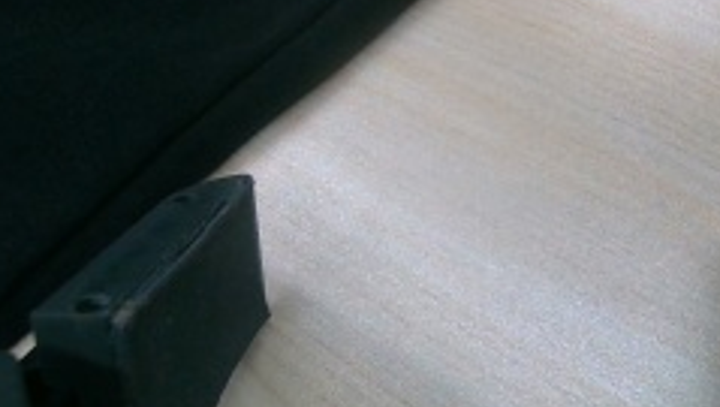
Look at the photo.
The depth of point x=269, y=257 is 11.3 centimetres.
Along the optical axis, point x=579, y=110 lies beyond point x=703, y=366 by 2.1 centimetres.
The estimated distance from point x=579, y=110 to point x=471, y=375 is 5.2 centimetres.
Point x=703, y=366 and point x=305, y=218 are 6.8 centimetres apart.
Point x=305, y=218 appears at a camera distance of 11.4 centimetres.
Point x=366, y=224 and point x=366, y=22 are 4.3 centimetres apart.
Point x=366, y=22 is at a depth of 12.9 centimetres.
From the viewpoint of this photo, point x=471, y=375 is 10.0 centimetres away.
